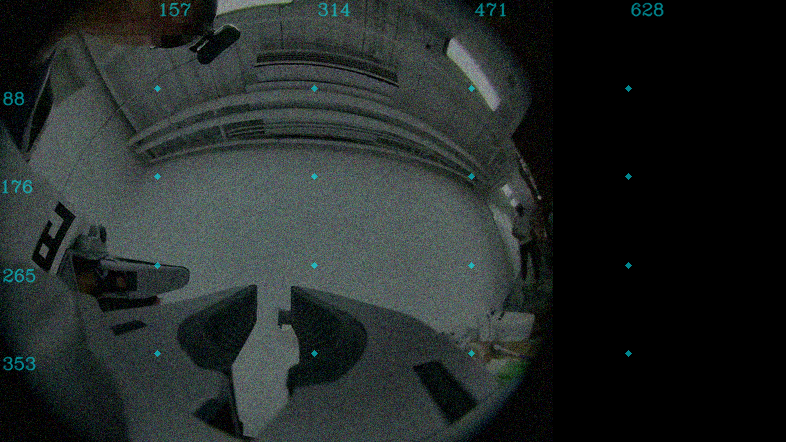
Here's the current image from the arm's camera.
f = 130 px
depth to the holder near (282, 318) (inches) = 21
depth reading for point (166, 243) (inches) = 32
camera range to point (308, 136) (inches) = 47
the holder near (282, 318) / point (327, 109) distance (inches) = 61
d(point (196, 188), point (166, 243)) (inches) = 21
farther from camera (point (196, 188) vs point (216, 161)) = point (216, 161)
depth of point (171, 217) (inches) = 36
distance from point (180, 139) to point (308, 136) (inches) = 67
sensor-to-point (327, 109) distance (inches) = 35
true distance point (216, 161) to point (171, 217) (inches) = 27
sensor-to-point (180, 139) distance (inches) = 56
